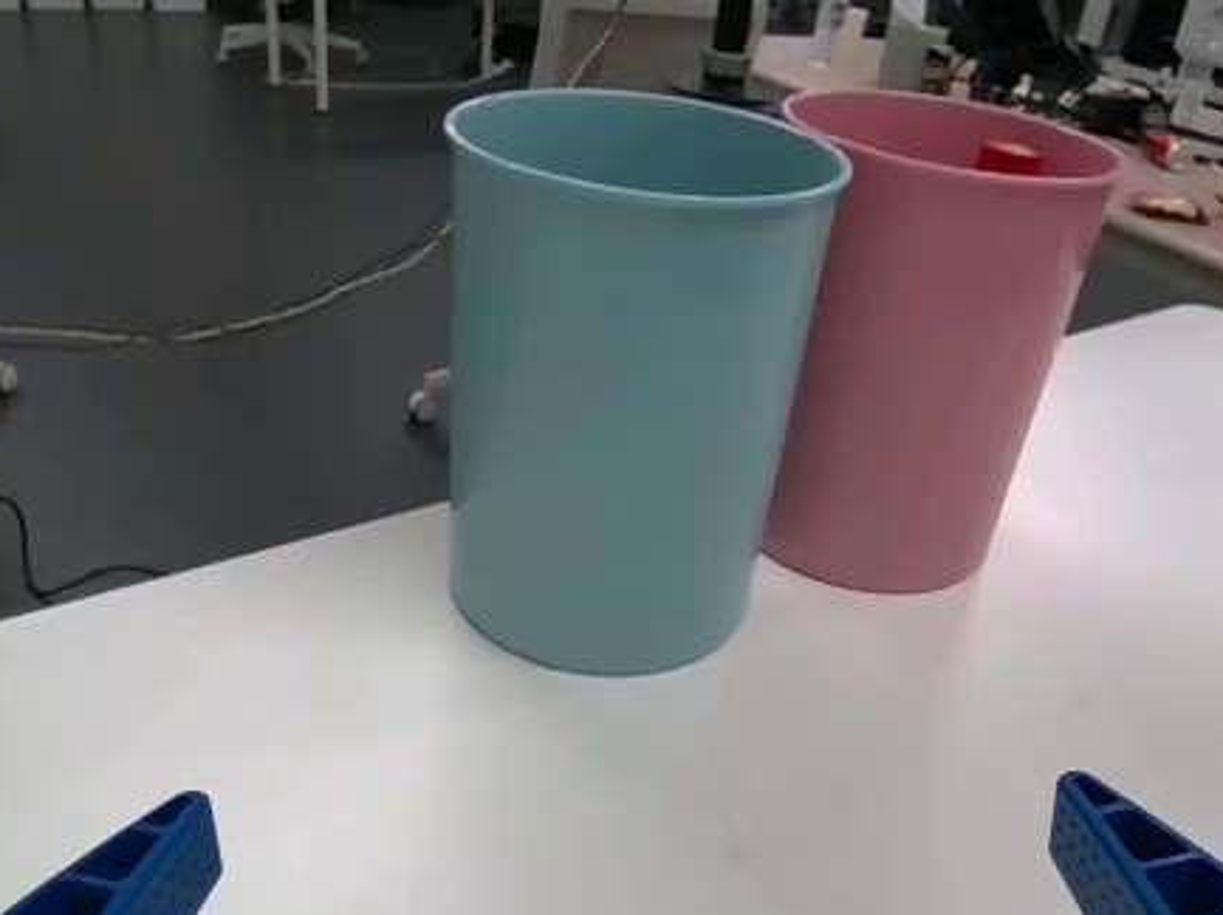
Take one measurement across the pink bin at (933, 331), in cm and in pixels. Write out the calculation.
Physical span ≈ 26.0 cm
Edges: (929, 588), (955, 103)
Span in pixels = √((955 - 929)² + (588 - 103)²) = 486 px
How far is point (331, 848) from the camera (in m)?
0.402
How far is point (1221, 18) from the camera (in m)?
5.796
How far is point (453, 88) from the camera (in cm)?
502.9
